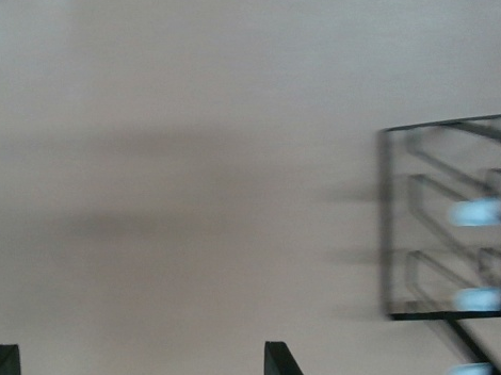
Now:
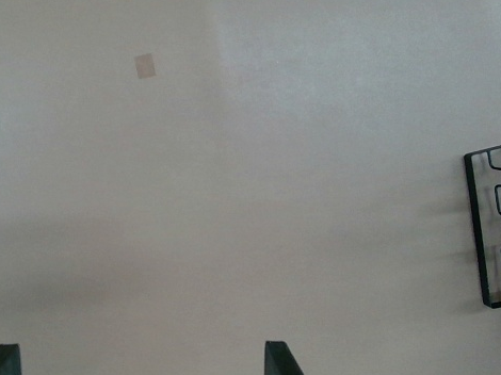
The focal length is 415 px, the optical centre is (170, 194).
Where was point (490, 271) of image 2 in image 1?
[395, 277]
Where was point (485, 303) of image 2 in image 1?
[384, 312]
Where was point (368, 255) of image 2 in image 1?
[246, 237]
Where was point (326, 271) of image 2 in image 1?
[196, 249]
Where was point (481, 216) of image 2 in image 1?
[394, 209]
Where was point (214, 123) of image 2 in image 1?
[70, 63]
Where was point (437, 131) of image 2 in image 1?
[348, 94]
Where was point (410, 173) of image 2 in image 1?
[307, 145]
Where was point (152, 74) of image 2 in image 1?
out of view
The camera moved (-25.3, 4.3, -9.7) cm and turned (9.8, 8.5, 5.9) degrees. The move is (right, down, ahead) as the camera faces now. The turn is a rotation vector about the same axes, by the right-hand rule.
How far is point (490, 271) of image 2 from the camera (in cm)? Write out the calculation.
Match in image 1: (395, 277)
Lens distortion: small
Corrected for the turn = (395, 277) rotated by (-9.8, -8.5, -5.9) degrees = (339, 325)
Disparity in x = 339 - 490 = -151 px
Pixels from centre = 339 - 170 = 169 px
Depth = (focal length * move right - pixels from centre * move ahead) / disparity = (415 * (-25.3) - 169 * (-9.7)) / (-151) = (-10499.5 - (-1639.3)) / (-151) = -8860.2 / (-151) = 58.7 cm
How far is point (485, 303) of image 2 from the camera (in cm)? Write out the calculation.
Match in image 1: (384, 312)
Lens distortion: small
Corrected for the turn = (384, 312) rotated by (-9.8, -8.5, -5.9) degrees = (335, 362)
Disparity in x = 335 - 485 = -150 px
Pixels from centre = 335 - 170 = 165 px
Depth = (focal length * move right - pixels from centre * move ahead) / disparity = (415 * (-25.3) - 165 * (-9.7)) / (-150) = (-10499.5 - (-1600.5)) / (-150) = -8899 / (-150) = 59.3 cm
